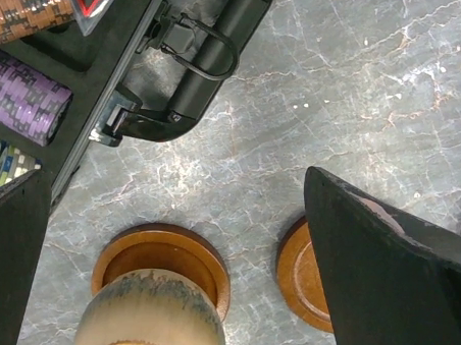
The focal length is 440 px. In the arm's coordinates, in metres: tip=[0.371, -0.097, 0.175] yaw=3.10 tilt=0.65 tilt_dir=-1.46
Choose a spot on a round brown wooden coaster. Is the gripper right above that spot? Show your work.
Round brown wooden coaster: pixel (156, 245)
Where the gripper would land: (201, 99)
Error right in the image ≈ -0.034 m
Error up in the image ≈ -0.116 m
Image right, in the arm's axes = (cos(yaw), sin(yaw)) = (cos(3.10), sin(3.10)) = (-0.999, 0.042)
Image up, in the arm's axes = (-sin(yaw), cos(yaw)) = (-0.042, -0.999)
Move = error right × image right + error up × image up = -0.034 × (-0.999, 0.042) + (-0.116) × (-0.042, -0.999) = (0.039, 0.114) m
Target = tip + move = (0.371, -0.097) + (0.039, 0.114) = (0.410, 0.017) m
Length of the move = √(0.039² + 0.114²) = 0.120 m
Lined up (within 0.02 m)? 0.120 ≥ 0.02, so no
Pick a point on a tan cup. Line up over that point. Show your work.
Tan cup: pixel (150, 324)
Where the gripper would land: (201, 99)
Error right in the image ≈ -0.026 m
Error up in the image ≈ -0.126 m
Image right, in the arm's axes = (cos(yaw), sin(yaw)) = (cos(3.10), sin(3.10)) = (-0.999, 0.042)
Image up, in the arm's axes = (-sin(yaw), cos(yaw)) = (-0.042, -0.999)
Move = error right × image right + error up × image up = -0.026 × (-0.999, 0.042) + (-0.126) × (-0.042, -0.999) = (0.031, 0.125) m
Target = tip + move = (0.371, -0.097) + (0.031, 0.125) = (0.402, 0.028) m
Length of the move = √(0.031² + 0.125²) = 0.129 m
Lined up before moving (within 0.02 m)? 0.129 ≥ 0.02, so no
